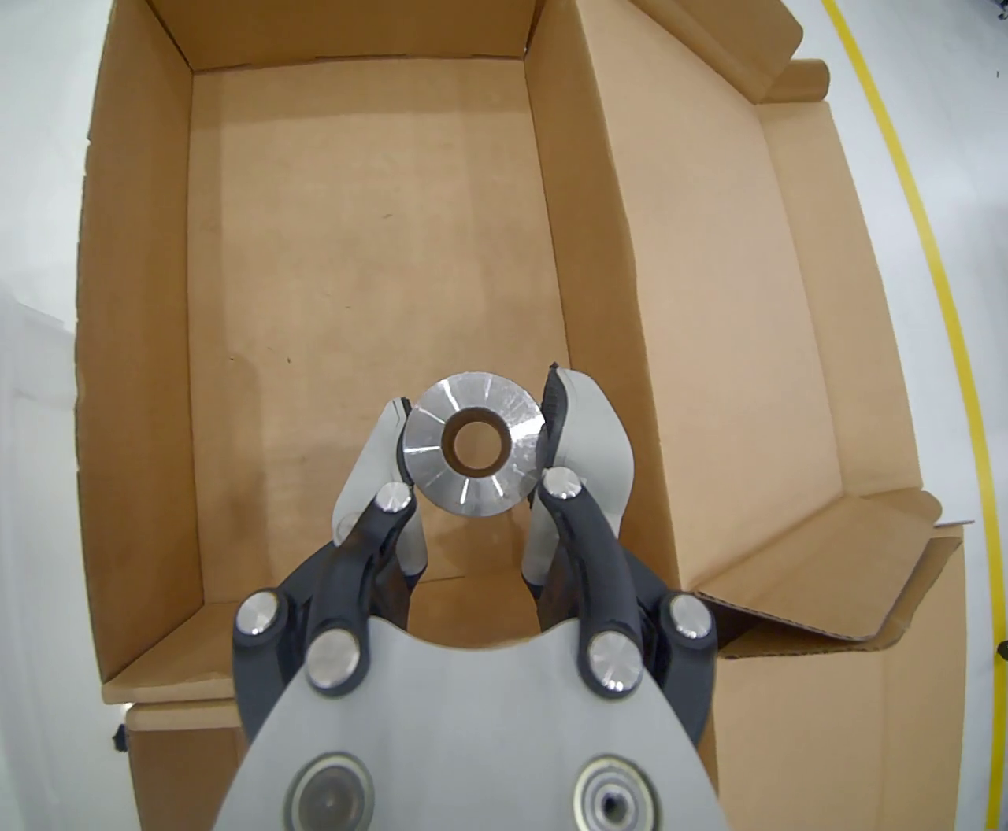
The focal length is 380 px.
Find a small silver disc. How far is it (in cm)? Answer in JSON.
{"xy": [463, 399], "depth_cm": 11.0}
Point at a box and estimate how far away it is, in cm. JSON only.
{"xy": [334, 208], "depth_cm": 20.8}
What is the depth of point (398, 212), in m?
0.213
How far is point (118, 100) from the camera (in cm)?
14.8
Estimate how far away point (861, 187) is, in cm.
107.5
